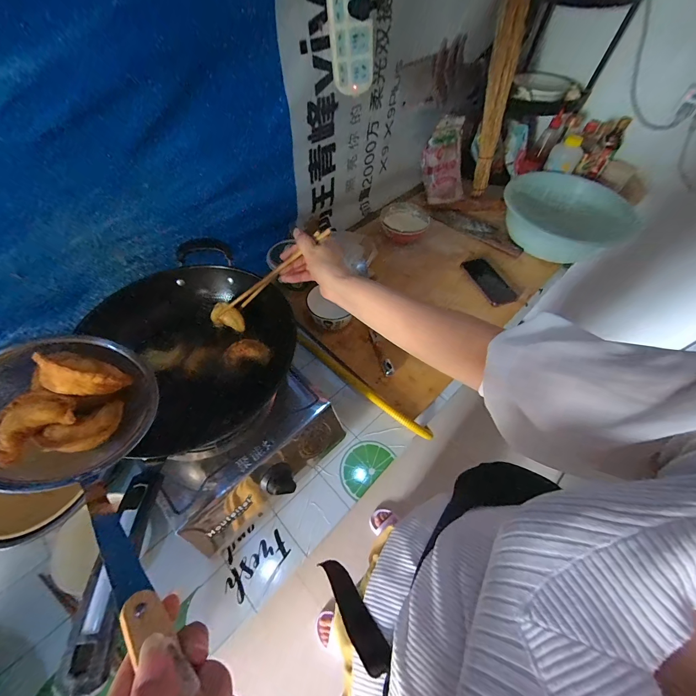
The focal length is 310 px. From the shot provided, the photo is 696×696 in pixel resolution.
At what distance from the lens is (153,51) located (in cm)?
47.7

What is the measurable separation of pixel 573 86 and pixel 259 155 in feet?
3.54

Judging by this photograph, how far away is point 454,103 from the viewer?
0.91 metres

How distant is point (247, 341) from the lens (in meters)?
0.54

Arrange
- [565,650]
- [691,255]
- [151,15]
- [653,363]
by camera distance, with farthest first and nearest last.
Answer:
1. [691,255]
2. [151,15]
3. [653,363]
4. [565,650]

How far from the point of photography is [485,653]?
178mm

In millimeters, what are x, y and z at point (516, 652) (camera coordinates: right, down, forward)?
(90, 163, 166)

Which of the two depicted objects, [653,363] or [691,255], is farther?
[691,255]

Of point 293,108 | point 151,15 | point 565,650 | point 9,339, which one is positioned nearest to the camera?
point 565,650

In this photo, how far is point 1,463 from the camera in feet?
0.91

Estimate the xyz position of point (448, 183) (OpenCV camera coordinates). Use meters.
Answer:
(0.334, -0.545, 1.032)

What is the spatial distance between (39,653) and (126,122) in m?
0.81

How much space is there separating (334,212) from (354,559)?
3.740 feet

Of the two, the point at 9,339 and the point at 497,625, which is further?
the point at 9,339

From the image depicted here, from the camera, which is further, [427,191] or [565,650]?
[427,191]

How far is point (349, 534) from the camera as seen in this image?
44.77 inches

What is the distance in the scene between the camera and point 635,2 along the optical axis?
0.89 meters

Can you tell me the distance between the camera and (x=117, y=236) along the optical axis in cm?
51.3

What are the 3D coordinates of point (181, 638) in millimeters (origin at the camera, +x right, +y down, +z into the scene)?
(-95, 166, 177)

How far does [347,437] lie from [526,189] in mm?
925

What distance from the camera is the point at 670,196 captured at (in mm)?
1000

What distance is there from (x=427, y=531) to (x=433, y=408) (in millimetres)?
329

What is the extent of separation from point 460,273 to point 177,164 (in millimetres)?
699
